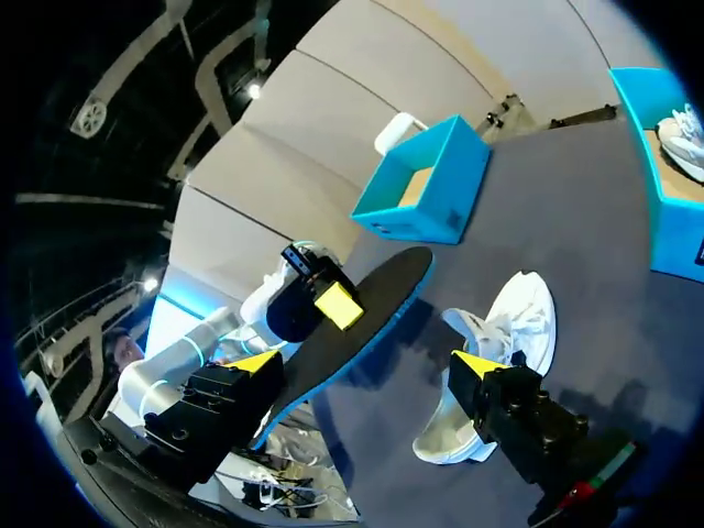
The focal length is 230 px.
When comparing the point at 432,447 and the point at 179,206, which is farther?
the point at 179,206

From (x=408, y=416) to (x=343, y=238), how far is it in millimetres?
1553

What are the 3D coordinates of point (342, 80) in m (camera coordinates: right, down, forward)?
(-0.204, -1.579, 1.442)

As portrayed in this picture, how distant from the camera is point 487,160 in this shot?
0.497 m

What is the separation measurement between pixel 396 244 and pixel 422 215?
0.275m

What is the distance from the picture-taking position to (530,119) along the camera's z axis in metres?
1.283

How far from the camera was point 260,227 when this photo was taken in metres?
1.494

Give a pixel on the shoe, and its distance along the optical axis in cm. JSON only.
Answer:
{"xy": [499, 341], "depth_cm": 21.0}

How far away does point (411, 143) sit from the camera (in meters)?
0.645

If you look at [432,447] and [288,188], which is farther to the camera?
[288,188]

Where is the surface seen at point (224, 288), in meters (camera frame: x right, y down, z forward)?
(-1.228, 0.155, 1.732)

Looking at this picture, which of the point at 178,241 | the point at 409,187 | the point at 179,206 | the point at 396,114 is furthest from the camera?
the point at 396,114

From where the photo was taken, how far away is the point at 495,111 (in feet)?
5.344

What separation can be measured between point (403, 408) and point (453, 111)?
2.274 metres

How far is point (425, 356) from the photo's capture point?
0.425m

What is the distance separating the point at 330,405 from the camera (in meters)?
0.604

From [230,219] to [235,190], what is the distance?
211 mm

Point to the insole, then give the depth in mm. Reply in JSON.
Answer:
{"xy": [380, 295], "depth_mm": 179}

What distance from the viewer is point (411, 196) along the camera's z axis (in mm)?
760
